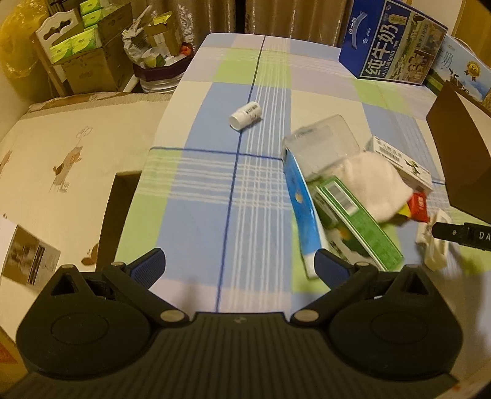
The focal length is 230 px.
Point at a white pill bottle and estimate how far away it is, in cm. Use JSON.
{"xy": [245, 115], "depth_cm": 31.3}
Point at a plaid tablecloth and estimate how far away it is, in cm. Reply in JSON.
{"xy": [199, 190], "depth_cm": 27.6}
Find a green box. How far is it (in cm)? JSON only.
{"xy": [359, 221], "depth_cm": 19.6}
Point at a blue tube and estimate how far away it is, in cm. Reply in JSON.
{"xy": [302, 209], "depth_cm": 23.7}
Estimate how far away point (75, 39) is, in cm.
58.0
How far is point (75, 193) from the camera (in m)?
0.582
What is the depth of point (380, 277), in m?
0.078
